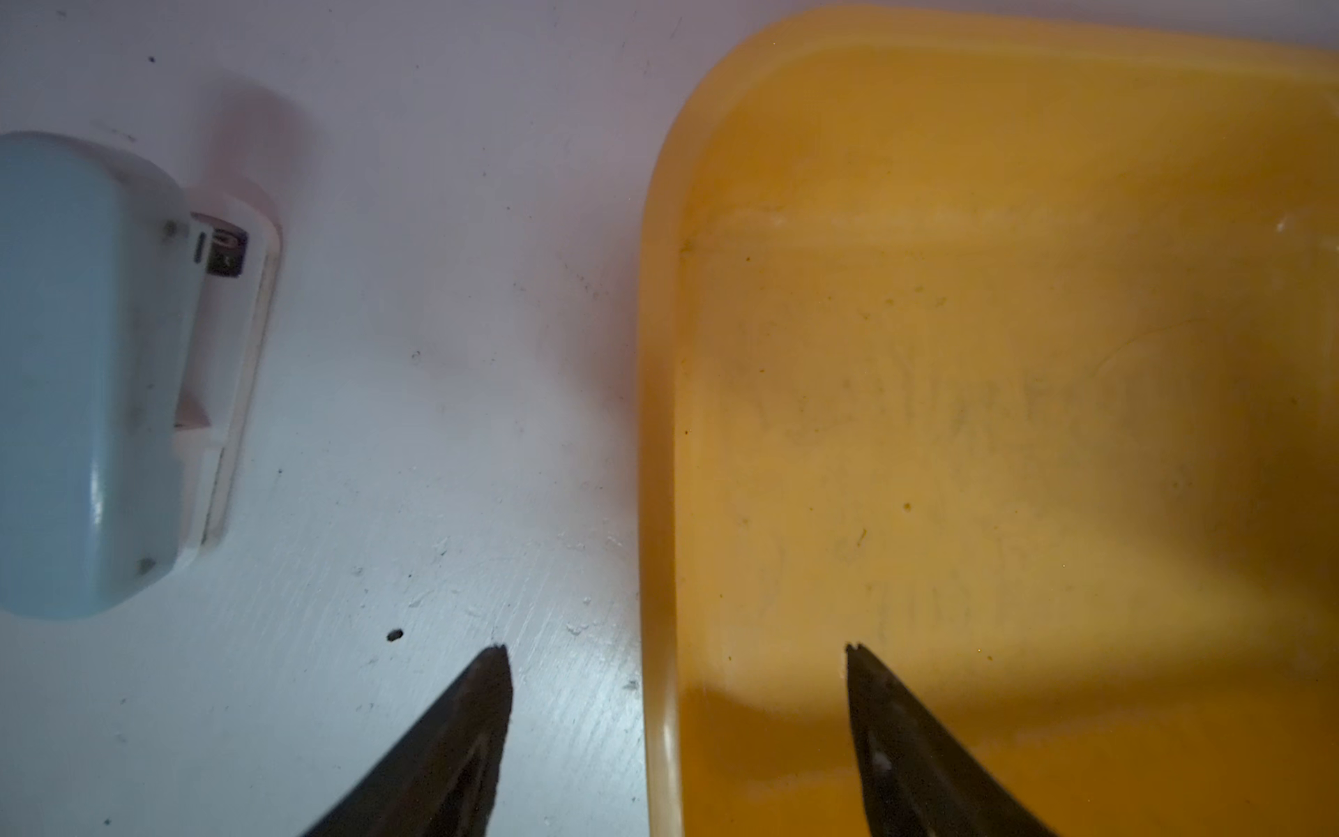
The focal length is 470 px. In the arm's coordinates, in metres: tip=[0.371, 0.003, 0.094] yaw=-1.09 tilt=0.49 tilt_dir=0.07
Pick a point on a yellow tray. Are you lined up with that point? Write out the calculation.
Yellow tray: pixel (992, 234)
Where the gripper would land: (666, 664)
Gap right in the image ~ 0.144 m
Gap up in the image ~ 0.112 m
Image right, in the arm's axes = (cos(yaw), sin(yaw)) = (cos(-1.09), sin(-1.09)) = (0.462, -0.887)
Image up, in the arm's axes = (-sin(yaw), cos(yaw)) = (0.887, 0.462)
Move = gap right * image right + gap up * image up = 0.144 * (0.462, -0.887) + 0.112 * (0.887, 0.462) = (0.166, -0.076) m
New position = tip + move = (0.371, 0.003) + (0.166, -0.076) = (0.537, -0.073) m
Distance to move = sqrt(0.166**2 + (-0.076)**2) = 0.183 m
Lined up (within 0.02 m)? 0.183 >= 0.02, so no
